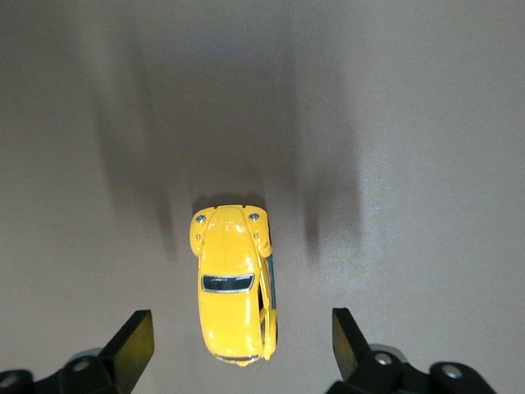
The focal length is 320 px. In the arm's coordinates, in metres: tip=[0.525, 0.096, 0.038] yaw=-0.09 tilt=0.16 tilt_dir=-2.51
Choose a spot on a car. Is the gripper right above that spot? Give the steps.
Car: at (236, 284)
Going straight down, the gripper lands at: (243, 313)
Error right in the picture ≈ -0.003 m
Error up in the picture ≈ 0.016 m
Picture right, in the arm's axes = (cos(yaw), sin(yaw)) = (cos(-0.09), sin(-0.09)) = (0.996, -0.090)
Picture up, in the arm's axes = (-sin(yaw), cos(yaw)) = (0.090, 0.996)
Move = error right · picture right + error up · picture up = -0.003 · (0.996, -0.090) + 0.016 · (0.090, 0.996) = (-0.002, 0.016) m
New position = tip + move = (0.525, 0.096) + (-0.002, 0.016) = (0.523, 0.112) m
Distance to move = √((-0.002)² + 0.016²) = 0.016 m
Lined up (within 0.02 m)? 0.016 < 0.02, so yes
